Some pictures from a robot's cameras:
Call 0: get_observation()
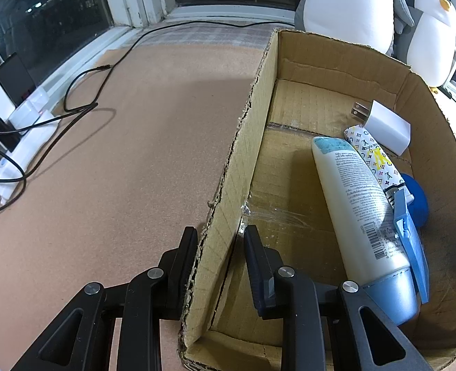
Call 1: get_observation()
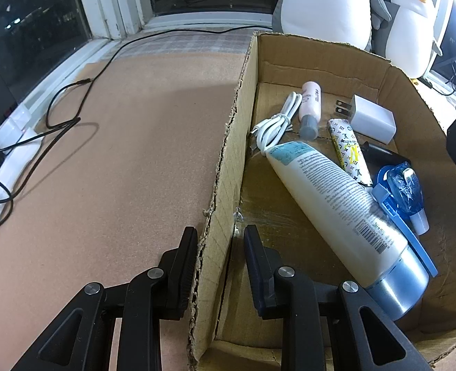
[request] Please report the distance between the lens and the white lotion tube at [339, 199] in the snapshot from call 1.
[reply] 11.1 centimetres
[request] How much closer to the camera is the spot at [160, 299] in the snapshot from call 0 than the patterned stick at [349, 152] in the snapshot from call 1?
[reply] 7.8 centimetres
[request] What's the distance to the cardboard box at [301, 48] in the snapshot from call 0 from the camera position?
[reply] 17.6 centimetres
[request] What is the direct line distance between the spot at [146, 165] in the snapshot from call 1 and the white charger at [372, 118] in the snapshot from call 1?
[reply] 20.1 centimetres
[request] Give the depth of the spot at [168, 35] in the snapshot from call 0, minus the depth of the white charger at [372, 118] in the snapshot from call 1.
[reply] 16.2 centimetres
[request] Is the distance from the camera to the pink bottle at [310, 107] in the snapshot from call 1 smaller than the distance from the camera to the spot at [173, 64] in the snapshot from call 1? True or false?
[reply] true
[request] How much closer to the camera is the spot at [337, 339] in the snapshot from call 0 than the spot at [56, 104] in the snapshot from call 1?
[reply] 17.2 centimetres
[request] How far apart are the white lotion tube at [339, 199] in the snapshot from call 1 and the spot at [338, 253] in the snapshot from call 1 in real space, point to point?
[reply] 3.0 centimetres
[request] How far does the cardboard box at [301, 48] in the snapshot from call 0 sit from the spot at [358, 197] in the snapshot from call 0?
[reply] 16.2 centimetres
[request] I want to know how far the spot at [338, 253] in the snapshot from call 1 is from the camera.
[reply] 10.4 centimetres
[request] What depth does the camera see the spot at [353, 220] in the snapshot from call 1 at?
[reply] 10.1 centimetres
